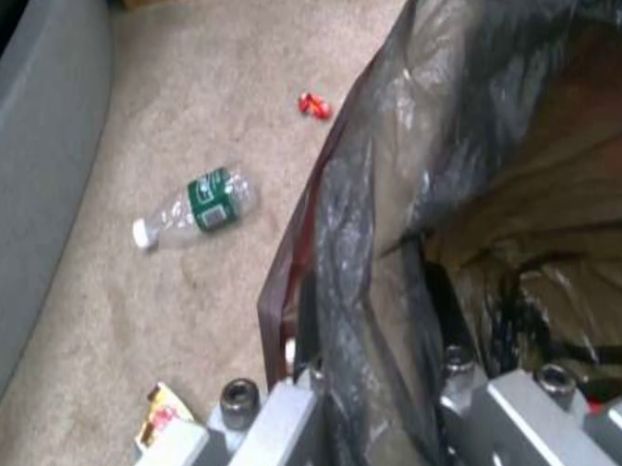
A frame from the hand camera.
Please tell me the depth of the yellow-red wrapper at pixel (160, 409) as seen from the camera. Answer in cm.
~57.2cm

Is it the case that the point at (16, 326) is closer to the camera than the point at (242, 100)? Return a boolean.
true

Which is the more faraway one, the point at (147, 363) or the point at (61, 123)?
the point at (61, 123)

